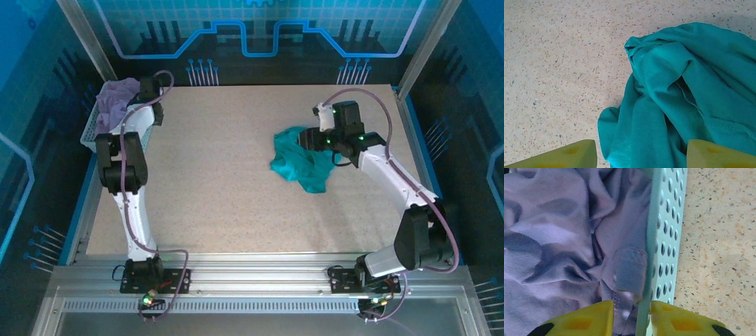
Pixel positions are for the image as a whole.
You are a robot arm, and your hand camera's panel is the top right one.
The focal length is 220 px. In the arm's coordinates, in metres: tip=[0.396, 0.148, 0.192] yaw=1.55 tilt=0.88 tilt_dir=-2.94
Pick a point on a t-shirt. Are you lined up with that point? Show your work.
T-shirt: at (710, 101)
Spot straight below the gripper: (674, 153)
Offset right in the image ~ 0.035 m
Offset up in the image ~ 0.042 m
Image right, in the arm's axes = (cos(yaw), sin(yaw)) = (cos(1.55), sin(1.55)) = (0.021, 1.000)
Image up, in the arm's axes = (-sin(yaw), cos(yaw)) = (-1.000, 0.021)
Move = offset right * image right + offset up * image up = 0.035 * (0.021, 1.000) + 0.042 * (-1.000, 0.021) = (-0.041, 0.036) m
Target = tip + move = (0.396, 0.148) + (-0.041, 0.036) = (0.355, 0.184) m
Distance to move = sqrt((-0.041)**2 + 0.036**2) = 0.055 m
Lined up (within 0.02 m)? 0.055 >= 0.02, so no
